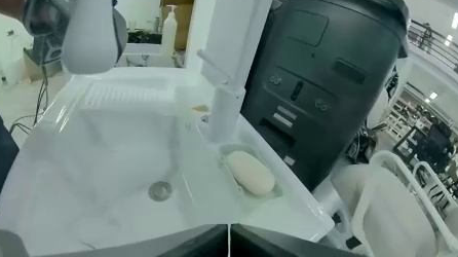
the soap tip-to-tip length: 0.09 m.
